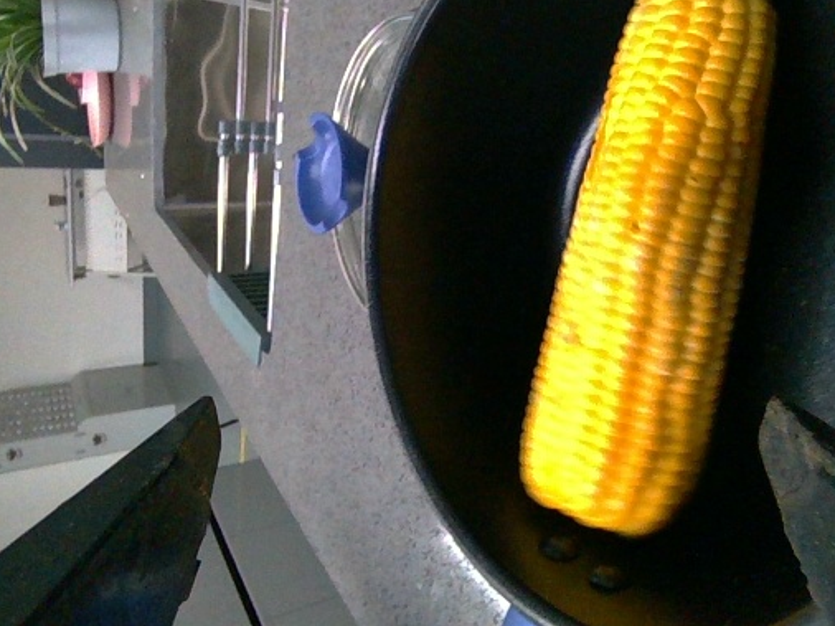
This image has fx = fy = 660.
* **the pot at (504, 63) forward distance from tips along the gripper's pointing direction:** 0.146m
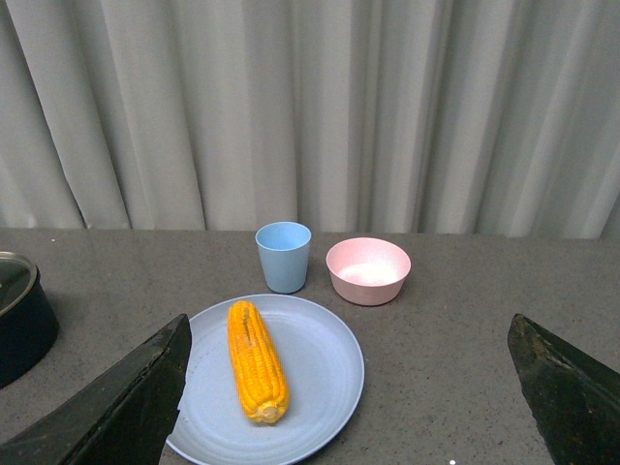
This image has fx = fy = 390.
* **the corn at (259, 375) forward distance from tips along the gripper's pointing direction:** 0.178m
